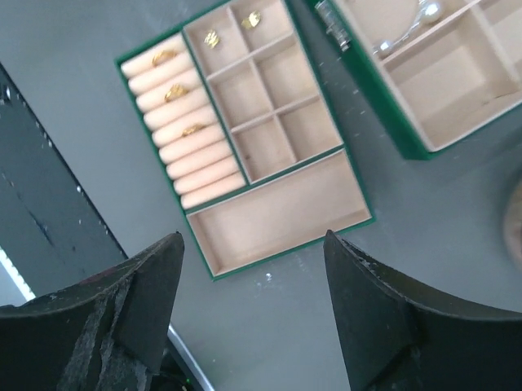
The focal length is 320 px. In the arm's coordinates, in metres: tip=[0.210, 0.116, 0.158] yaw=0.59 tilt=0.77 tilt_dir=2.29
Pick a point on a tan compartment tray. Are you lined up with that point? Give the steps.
Tan compartment tray: pixel (277, 212)
Going straight down, the gripper lands at: (274, 202)
Offset right in the picture ≈ 0.003 m
Offset up in the picture ≈ -0.009 m
Picture right, in the arm's axes = (cos(yaw), sin(yaw)) = (cos(0.59), sin(0.59)) = (0.831, 0.556)
Picture up, in the arm's axes = (-sin(yaw), cos(yaw)) = (-0.556, 0.831)
Move = offset right · picture right + offset up · picture up = 0.003 · (0.831, 0.556) + (-0.009) · (-0.556, 0.831) = (0.007, -0.006) m
New position = tip + move = (0.210, 0.116) + (0.007, -0.006) = (0.217, 0.110) m
Length of the move = √(0.007² + (-0.006)²) = 0.009 m
Lined up (within 0.02 m)? 0.009 < 0.02, so yes
